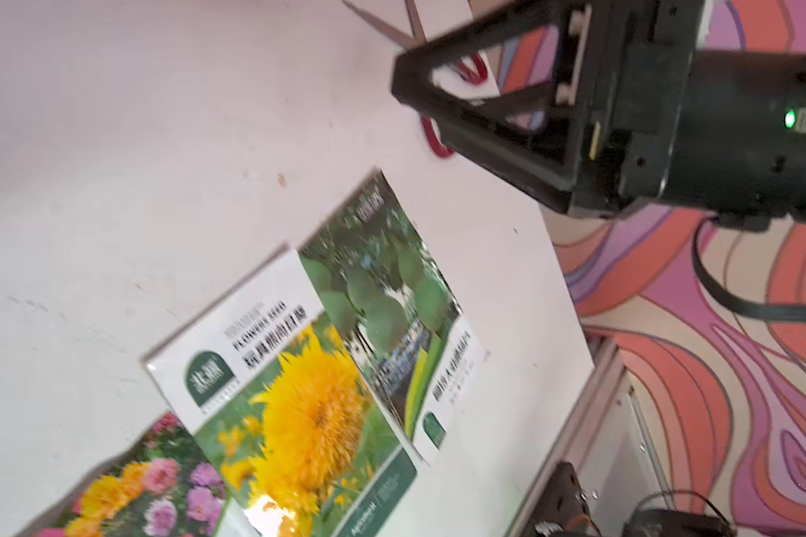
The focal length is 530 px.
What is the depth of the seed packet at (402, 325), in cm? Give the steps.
Actual size ≈ 17.7 cm
Edge pixels: (337, 211), (455, 416)
Size in pixels = √((455 - 337)² + (416 - 211)²) = 237 px
Depth = focal length · actual size / size in pixels = 530 · 17.7 / 237 = 39.6 cm
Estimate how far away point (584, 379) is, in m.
0.589
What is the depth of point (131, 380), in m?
0.253
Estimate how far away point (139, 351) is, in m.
0.258
